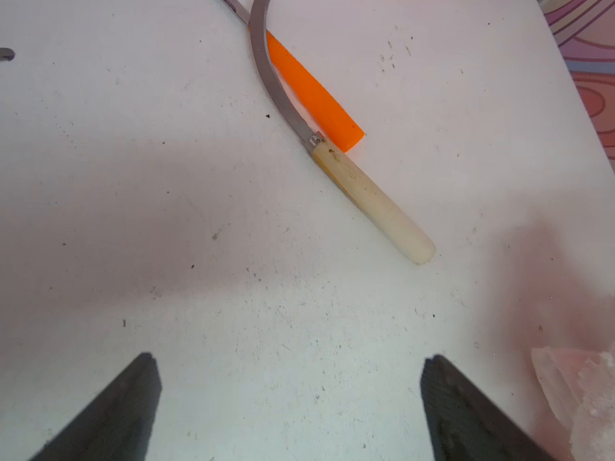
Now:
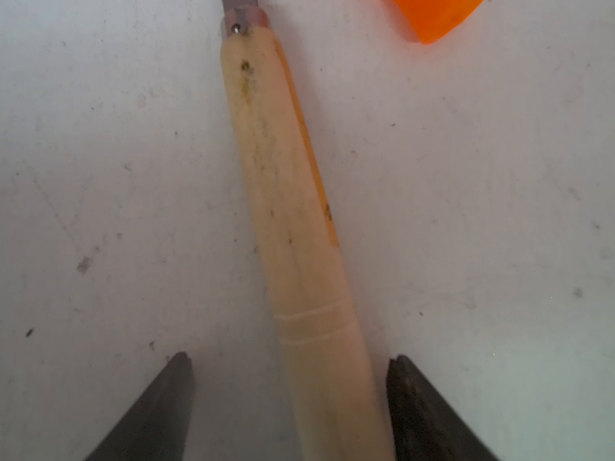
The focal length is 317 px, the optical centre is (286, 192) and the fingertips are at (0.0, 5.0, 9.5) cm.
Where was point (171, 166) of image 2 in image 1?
[249, 195]
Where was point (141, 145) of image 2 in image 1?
[235, 186]
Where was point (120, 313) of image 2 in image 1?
[233, 257]
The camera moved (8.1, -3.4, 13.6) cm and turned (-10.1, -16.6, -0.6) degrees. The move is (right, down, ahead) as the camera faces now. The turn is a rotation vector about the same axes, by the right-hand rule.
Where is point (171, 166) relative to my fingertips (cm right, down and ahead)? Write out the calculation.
Same point in image 1: (249, 195)
Lens distortion: small
Without the rotation = (249, 195) rotated by (10.1, 16.6, 0.6) degrees = (342, 138)
Shift in x = 342 − 171 = 171 px
Pixels from centre = 342 − 286 = 56 px
Depth = (focal length × move right − pixels from centre × move ahead) / shift = (317 × 8.1 − 56 × 13.6) / 171 = (2567.7 − 761.6) / 171 = 1806.1 / 171 = 10.6 cm
Right of the camera = (x − centre x) × depth / focal length = (171 − 286) × 10.6 / 317 = -3.8 cm
Down from the camera = (y − centre y) × depth / focal length = (166 − 192) × 10.6 / 317 = -0.9 cm
Offset = (right, down, depth) − fingertips = (-3.8, -0.9, 10.6) − (0.0, 5.0, 9.5) = (-3.8, -5.9, 1.1) cm
Between the fingers? no
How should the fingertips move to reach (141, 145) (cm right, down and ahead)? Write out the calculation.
Same point in image 1: (235, 186)
Lens distortion: small
Without the rotation = (235, 186) rotated by (10.1, 16.6, 0.6) degrees = (328, 129)
Shift in x = 328 − 141 = 187 px
Pixels from centre = 328 − 286 = 42 px
Depth = (focal length × move right − pixels from centre × move ahead) / shift = (317 × 8.1 − 42 × 13.6) / 187 = (2567.7 − 571.2) / 187 = 1996.5 / 187 = 10.7 cm
Right of the camera = (x − centre x) × depth / focal length = (141 − 286) × 10.7 / 317 = -4.9 cm
Down from the camera = (y − centre y) × depth / focal length = (145 − 192) × 10.7 / 317 = -1.6 cm
Offset = (right, down, depth) − fingertips = (-4.9, -1.6, 10.7) − (0.0, 5.0, 9.5) = (-4.9, -6.6, 1.2) cm
Between the fingers? no
